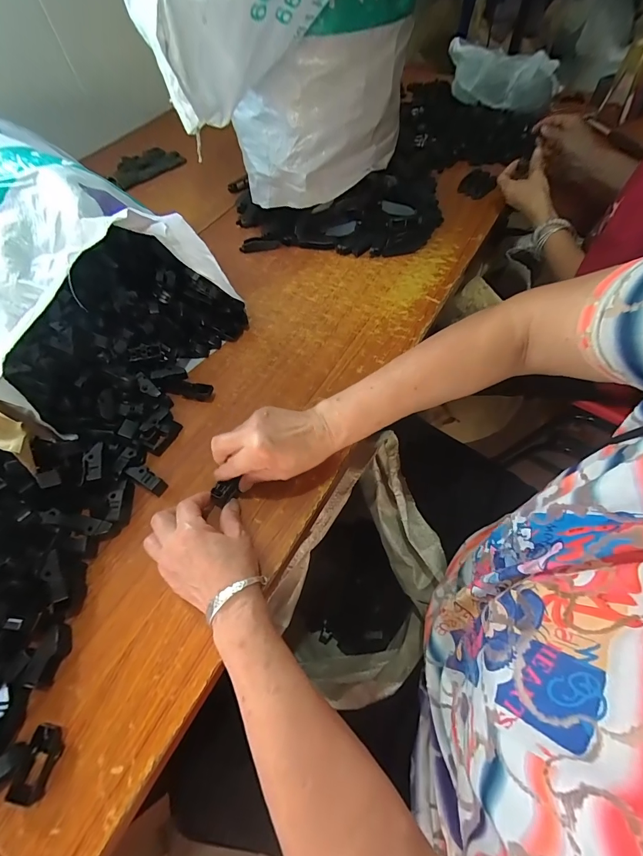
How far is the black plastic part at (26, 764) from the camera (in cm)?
30.1
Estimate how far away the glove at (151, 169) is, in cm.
86.5
